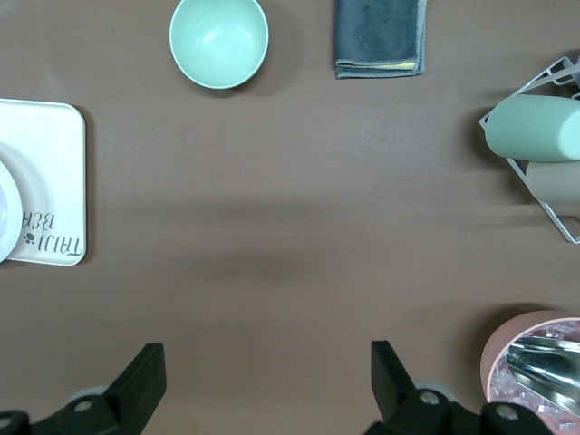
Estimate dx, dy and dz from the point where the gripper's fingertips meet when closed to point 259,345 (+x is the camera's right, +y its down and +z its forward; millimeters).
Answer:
(-43, 151, 419)

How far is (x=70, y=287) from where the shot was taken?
0.605 metres

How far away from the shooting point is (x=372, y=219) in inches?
20.97

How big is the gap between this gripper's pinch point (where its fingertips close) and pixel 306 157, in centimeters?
39.8

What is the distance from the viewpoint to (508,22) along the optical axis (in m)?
0.474

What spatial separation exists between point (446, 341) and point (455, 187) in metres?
0.241

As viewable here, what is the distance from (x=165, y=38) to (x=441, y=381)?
688 millimetres

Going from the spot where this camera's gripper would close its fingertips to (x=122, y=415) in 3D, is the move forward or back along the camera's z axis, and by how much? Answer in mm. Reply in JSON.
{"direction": "back", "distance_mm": 52}

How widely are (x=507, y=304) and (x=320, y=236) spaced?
302mm

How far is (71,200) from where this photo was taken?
57.7cm

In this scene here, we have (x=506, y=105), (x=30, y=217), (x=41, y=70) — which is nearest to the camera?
(x=506, y=105)

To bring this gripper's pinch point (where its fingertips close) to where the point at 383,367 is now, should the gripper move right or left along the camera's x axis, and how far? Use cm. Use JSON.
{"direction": "right", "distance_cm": 4.4}

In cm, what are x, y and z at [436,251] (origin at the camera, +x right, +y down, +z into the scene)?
(21.8, 4.9, 52.9)

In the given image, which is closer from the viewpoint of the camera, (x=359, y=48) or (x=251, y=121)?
(x=359, y=48)

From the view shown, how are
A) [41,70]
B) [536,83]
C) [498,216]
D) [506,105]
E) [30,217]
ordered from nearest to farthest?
[506,105]
[536,83]
[498,216]
[41,70]
[30,217]

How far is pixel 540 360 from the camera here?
0.479 meters

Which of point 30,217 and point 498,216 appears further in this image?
point 30,217

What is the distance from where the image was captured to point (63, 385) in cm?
63.6

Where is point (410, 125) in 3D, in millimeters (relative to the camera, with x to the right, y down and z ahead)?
(172, -136, 507)

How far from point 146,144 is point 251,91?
18.8cm

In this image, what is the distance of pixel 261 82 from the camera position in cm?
52.0

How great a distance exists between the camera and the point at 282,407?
595 mm

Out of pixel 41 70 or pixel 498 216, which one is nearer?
pixel 498 216

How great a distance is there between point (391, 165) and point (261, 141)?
0.198m

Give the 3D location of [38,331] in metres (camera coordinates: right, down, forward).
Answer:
(-0.456, 0.202, 0.625)

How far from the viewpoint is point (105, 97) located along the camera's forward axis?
0.549 m

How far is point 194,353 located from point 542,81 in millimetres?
653
